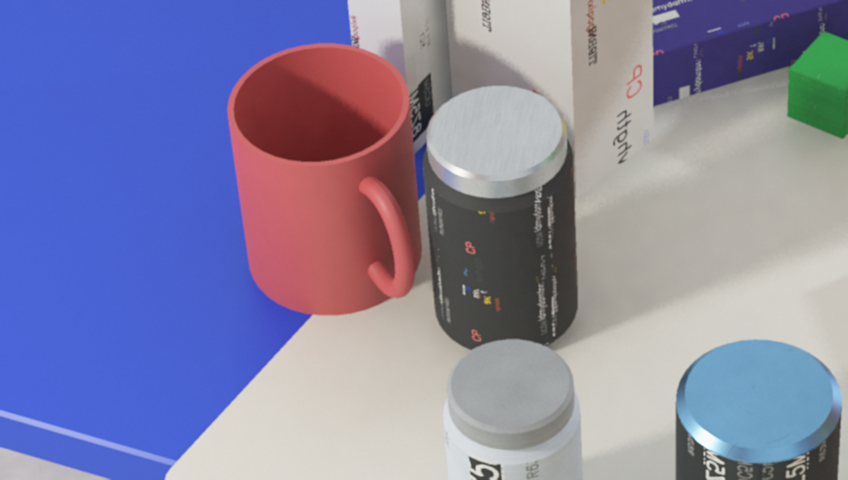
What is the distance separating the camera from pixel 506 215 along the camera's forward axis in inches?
57.01

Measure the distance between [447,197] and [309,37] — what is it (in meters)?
0.282

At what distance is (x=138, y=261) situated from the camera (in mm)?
1590

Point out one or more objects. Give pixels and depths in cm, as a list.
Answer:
- block (821,86): 160.7 cm
- jar (501,217): 144.9 cm

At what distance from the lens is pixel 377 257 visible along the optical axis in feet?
5.031

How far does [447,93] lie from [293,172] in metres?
0.181

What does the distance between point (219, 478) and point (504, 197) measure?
19.8 cm

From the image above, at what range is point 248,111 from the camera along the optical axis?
5.054ft

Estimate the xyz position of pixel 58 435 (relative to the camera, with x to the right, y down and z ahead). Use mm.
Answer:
(-183, 98, 1511)

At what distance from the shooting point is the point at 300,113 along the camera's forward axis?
1.570m

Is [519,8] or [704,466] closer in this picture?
[704,466]

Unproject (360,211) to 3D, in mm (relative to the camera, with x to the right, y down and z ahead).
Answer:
(-32, -14, 1506)

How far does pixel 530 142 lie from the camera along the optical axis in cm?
145.1

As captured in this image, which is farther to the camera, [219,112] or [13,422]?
[219,112]

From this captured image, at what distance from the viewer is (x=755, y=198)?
5.234ft

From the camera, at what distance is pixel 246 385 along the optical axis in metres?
1.522

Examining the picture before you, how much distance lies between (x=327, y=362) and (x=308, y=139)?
12.7cm
